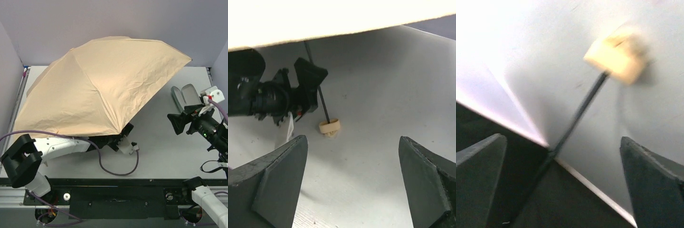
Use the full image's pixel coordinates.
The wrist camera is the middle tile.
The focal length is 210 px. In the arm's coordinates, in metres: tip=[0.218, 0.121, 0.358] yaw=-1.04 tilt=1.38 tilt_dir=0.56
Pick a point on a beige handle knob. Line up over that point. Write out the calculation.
Beige handle knob: at (329, 126)
Spot straight below the gripper: (373, 199)
Gap right in the picture ~ -0.111 m
Gap up in the picture ~ 0.184 m
Picture right, in the arm's axes = (cos(yaw), sin(yaw)) = (cos(-1.04), sin(-1.04)) = (0.506, -0.862)
Picture up, in the arm's axes = (-sin(yaw), cos(yaw)) = (0.862, 0.506)
Move = gap right * picture right + gap up * picture up = -0.111 * (0.506, -0.862) + 0.184 * (0.862, 0.506) = (0.102, 0.189) m
Target = tip + move = (0.218, 0.121) + (0.102, 0.189) = (0.320, 0.310) m
Distance to move = sqrt(0.102**2 + 0.189**2) = 0.215 m
Lined up before moving (within 0.02 m)? 0.215 >= 0.02, so no
